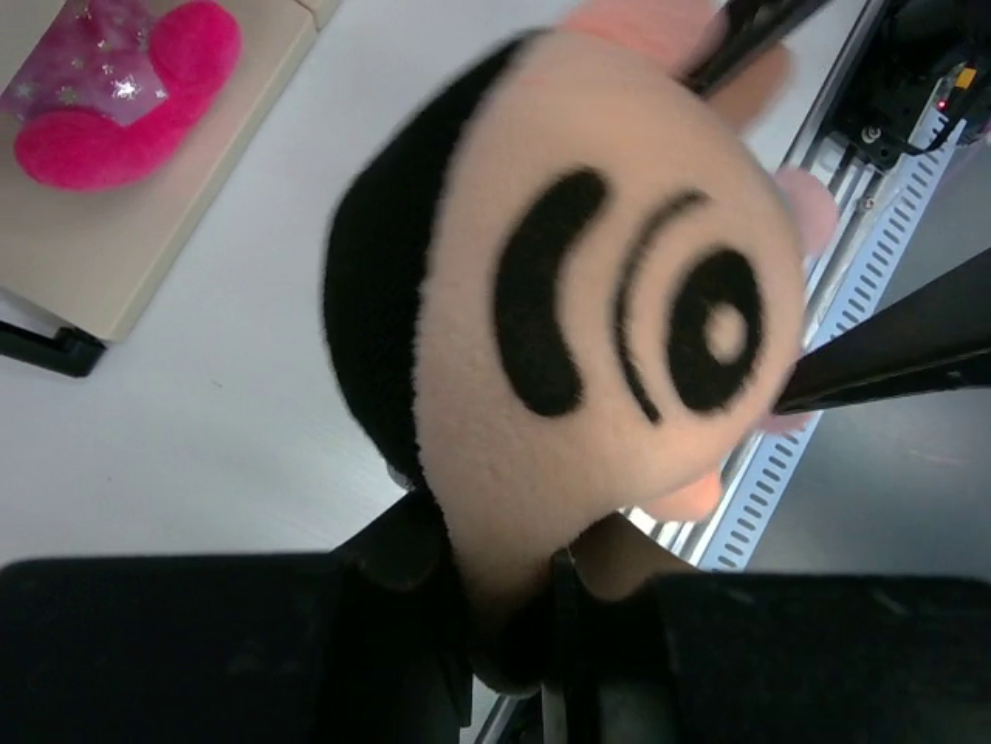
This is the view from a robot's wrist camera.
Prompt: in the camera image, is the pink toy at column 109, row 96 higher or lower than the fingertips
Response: Higher.

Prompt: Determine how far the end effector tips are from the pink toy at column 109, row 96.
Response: ~27.5cm.

